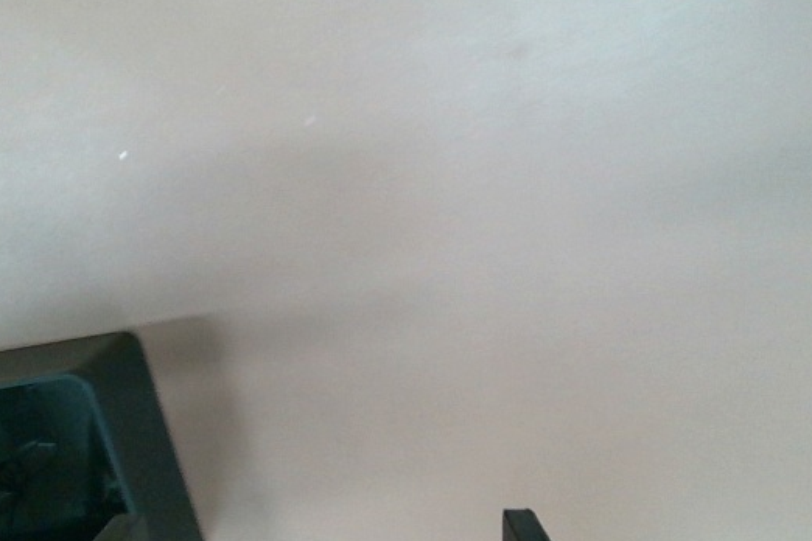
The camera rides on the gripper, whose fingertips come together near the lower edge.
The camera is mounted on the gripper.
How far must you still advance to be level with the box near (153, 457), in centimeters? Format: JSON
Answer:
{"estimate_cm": 28}
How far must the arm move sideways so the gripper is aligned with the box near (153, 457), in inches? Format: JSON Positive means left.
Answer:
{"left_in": 6}
